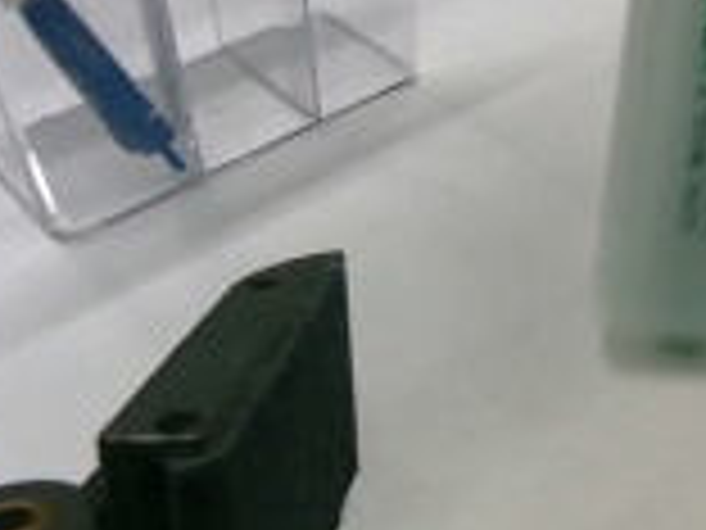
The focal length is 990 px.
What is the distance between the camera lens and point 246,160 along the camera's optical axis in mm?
312

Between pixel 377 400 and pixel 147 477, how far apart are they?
0.173 metres

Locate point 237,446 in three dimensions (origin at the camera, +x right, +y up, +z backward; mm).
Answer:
(-7, -12, -71)

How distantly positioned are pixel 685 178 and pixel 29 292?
0.204m

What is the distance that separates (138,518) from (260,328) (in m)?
0.020

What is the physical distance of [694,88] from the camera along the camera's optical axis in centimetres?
11.3

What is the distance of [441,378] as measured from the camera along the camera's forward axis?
244 mm

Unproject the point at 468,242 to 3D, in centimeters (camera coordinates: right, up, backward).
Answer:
(3.3, 0.6, -27.8)

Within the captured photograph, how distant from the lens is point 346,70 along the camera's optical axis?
0.314 metres

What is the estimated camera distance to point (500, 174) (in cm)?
29.8

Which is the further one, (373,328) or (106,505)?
(373,328)

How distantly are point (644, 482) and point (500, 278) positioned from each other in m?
0.073

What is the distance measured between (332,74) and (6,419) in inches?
5.31

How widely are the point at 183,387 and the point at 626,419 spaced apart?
173 millimetres

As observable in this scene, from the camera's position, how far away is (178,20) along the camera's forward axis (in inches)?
10.60

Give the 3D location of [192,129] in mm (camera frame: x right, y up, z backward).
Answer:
(-43, 38, -292)

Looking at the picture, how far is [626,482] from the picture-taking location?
21.7 centimetres

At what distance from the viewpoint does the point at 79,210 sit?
287mm

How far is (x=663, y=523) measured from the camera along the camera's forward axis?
0.208 meters
